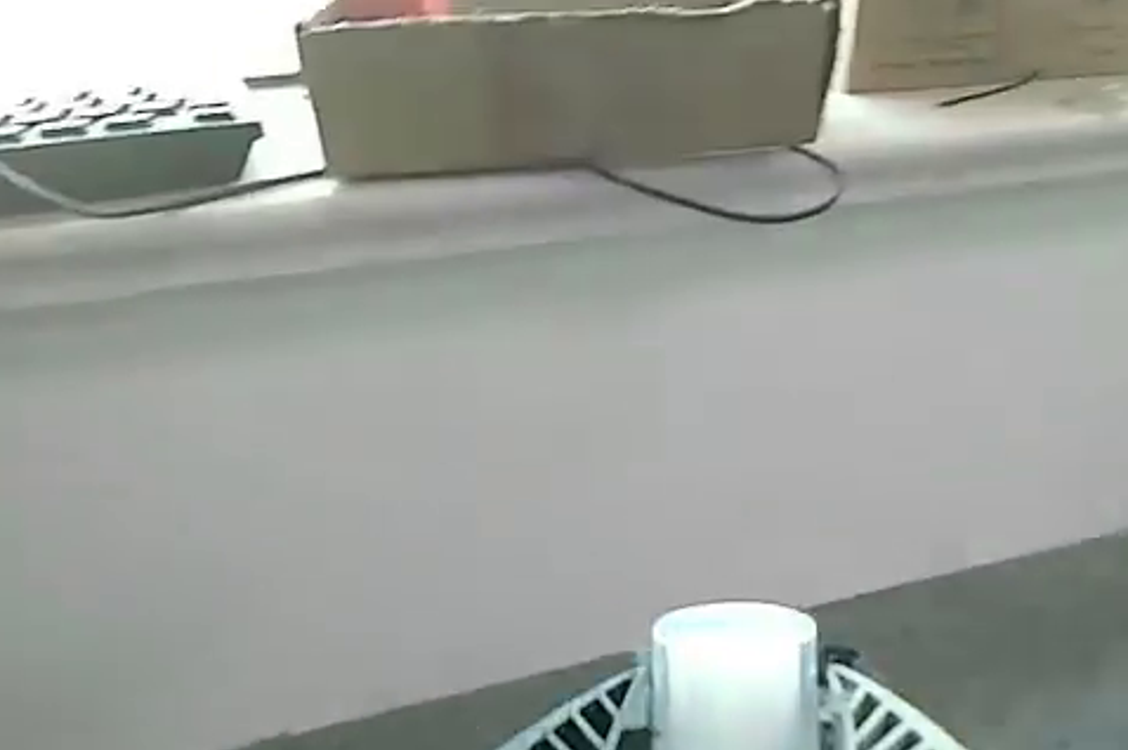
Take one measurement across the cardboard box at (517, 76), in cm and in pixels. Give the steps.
Physical span ~ 18.4 cm
Opposite edges: (303, 76), (829, 76)
Span in pixels = 829 - 303 = 526 px
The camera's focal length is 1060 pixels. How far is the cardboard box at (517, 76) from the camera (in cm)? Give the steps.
Distance from the camera = focal length * physical span / span in pixels = 1060 * 18.4 / 526 = 37.1 cm
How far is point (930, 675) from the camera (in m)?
0.567
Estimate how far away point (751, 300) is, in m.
0.496
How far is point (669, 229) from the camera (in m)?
0.463
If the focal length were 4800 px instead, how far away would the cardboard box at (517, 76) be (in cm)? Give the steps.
Distance from the camera = focal length * physical span / span in pixels = 4800 * 18.4 / 526 = 167.9 cm
